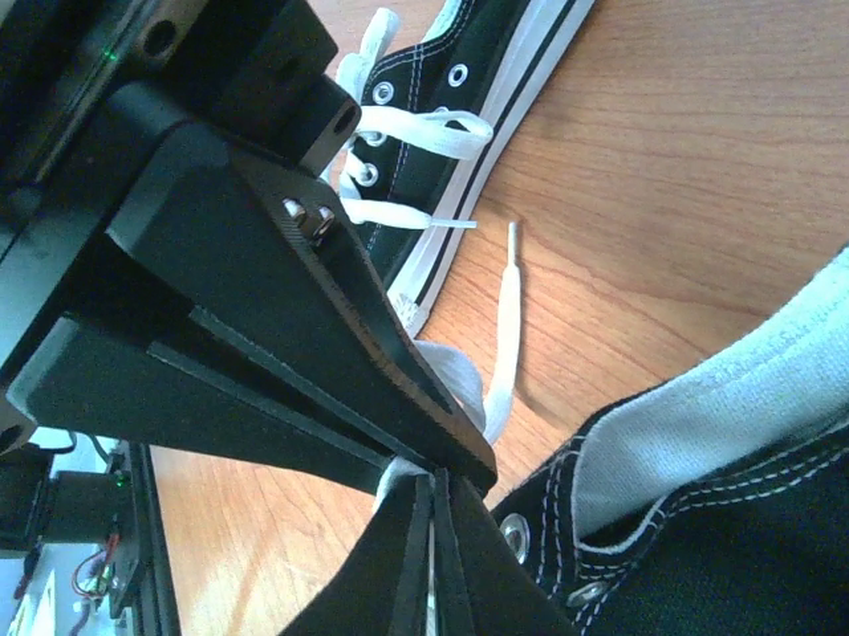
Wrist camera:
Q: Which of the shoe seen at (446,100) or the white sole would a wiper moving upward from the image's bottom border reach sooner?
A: the white sole
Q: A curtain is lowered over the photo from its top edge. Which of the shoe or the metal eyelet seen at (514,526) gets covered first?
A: the shoe
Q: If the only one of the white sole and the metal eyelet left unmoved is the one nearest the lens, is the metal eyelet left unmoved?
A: yes
